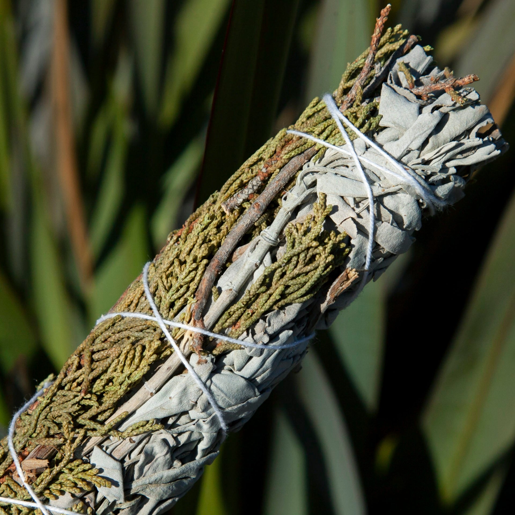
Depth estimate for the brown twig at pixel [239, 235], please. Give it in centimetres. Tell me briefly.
Looks like 14 cm.
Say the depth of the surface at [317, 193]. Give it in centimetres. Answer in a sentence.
It's 14 cm away.
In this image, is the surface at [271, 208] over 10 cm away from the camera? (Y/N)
Y
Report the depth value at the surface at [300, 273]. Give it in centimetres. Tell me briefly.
13 cm, roughly.
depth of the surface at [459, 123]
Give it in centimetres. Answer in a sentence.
Its depth is about 14 cm.
